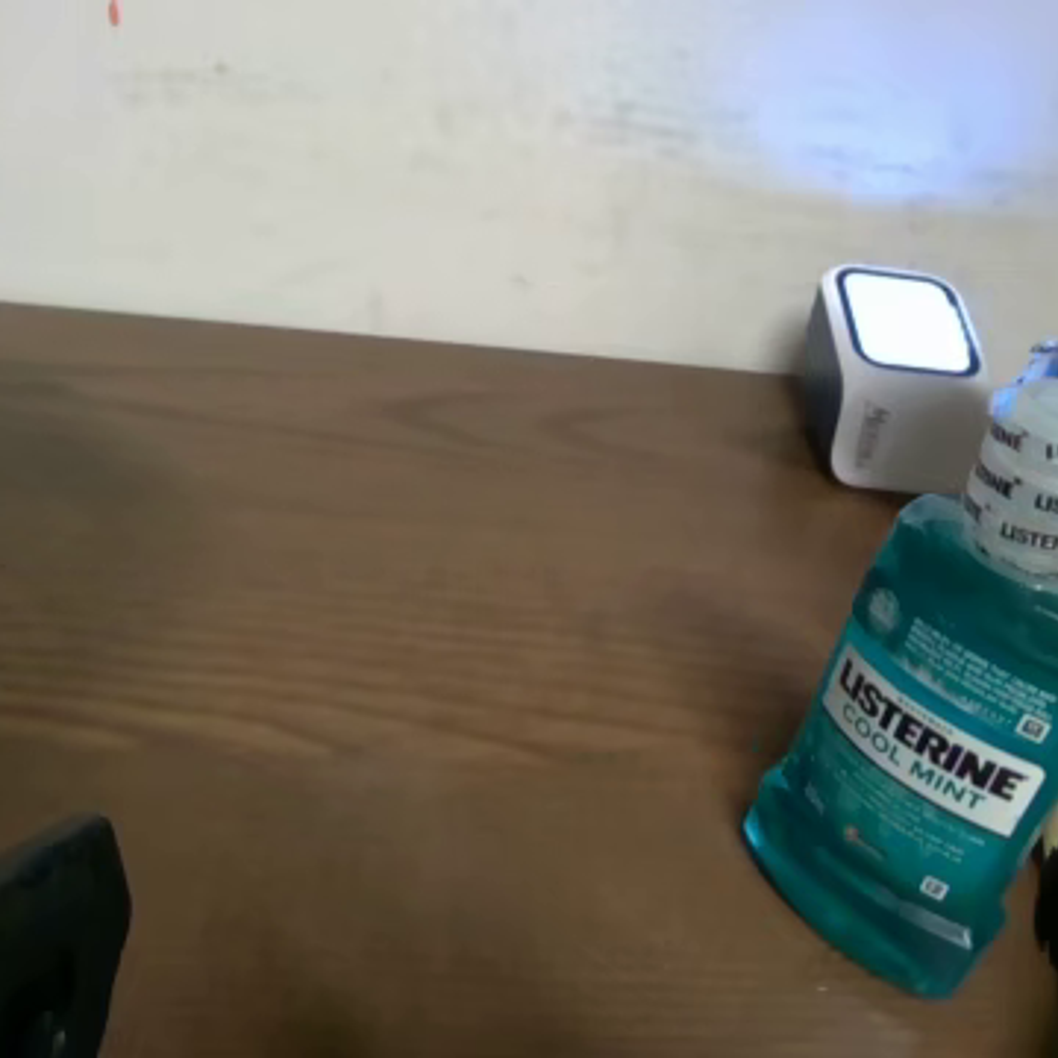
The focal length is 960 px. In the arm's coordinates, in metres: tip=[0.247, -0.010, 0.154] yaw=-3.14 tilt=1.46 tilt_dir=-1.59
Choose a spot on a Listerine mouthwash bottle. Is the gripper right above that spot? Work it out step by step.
Listerine mouthwash bottle: pixel (985, 665)
Going straight down, the gripper lands: below the picture
Gap right in the picture ≈ 0.102 m
Gap up in the picture ≈ 0.107 m
Picture right, in the arm's axes = (cos(yaw), sin(yaw)) = (cos(-3.14), sin(-3.14)) = (-1.000, -0.002)
Picture up, in the arm's axes = (-sin(yaw), cos(yaw)) = (0.002, -1.000)
Move = gap right × picture right + gap up × picture up = 0.102 × (-1.000, -0.002) + 0.107 × (0.002, -1.000) = (-0.102, -0.107) m
Goal = tip + move = (0.247, -0.010) + (-0.102, -0.107) = (0.145, -0.117) m
Distance to move = √((-0.102)² + (-0.107)²) = 0.148 m
Lined up (within 0.02 m)? 0.148 ≥ 0.02, so no
